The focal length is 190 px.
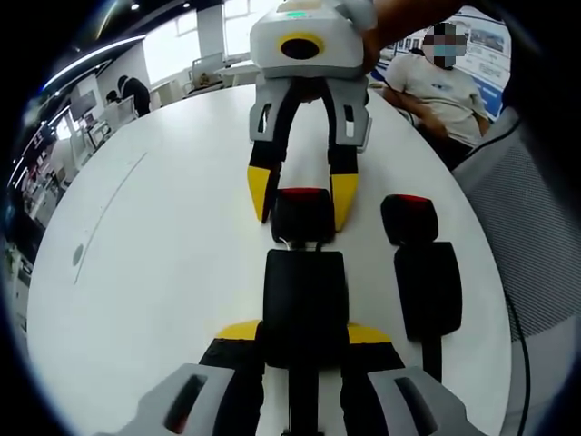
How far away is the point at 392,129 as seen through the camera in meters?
0.303

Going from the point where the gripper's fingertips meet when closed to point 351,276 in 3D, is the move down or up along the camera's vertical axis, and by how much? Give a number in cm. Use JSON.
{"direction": "up", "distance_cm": 2.5}

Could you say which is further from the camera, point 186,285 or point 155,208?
point 155,208

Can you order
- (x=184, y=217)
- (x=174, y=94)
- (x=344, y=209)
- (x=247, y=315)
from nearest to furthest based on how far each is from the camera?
(x=247, y=315) → (x=344, y=209) → (x=184, y=217) → (x=174, y=94)

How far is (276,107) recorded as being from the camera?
136 mm

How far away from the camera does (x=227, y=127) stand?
0.294 metres

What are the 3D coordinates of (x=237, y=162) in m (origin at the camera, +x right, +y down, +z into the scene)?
(-0.080, -0.091, 0.226)

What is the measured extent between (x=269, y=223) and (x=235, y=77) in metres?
2.071

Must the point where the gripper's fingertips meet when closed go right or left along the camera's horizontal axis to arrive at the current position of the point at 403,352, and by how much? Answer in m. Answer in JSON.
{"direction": "right", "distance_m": 0.073}

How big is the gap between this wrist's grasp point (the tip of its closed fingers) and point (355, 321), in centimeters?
3.7

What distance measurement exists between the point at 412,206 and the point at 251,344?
15.9cm

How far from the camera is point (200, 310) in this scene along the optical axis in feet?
0.407

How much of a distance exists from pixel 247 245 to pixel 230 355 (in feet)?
0.328

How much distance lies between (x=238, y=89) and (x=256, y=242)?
24.87 inches

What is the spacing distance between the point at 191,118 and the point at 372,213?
0.462m

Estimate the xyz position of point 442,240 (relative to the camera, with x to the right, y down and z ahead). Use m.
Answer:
(0.151, 0.007, 0.162)

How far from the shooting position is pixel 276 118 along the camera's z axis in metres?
0.139

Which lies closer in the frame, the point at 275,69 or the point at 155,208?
the point at 275,69

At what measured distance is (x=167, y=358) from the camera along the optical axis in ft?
0.321

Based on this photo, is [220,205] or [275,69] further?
[220,205]

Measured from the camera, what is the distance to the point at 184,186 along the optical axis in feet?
0.665

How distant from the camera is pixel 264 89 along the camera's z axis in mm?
131

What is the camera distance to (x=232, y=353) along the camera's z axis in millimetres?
70

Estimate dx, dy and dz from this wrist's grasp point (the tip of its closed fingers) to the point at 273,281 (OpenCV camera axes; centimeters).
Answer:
(-1.8, -3.2, -1.1)

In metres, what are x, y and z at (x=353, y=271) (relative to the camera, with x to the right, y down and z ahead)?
(0.043, 0.030, 0.145)

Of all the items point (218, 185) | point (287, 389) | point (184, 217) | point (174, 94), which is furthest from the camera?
point (174, 94)

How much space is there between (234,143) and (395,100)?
856 mm
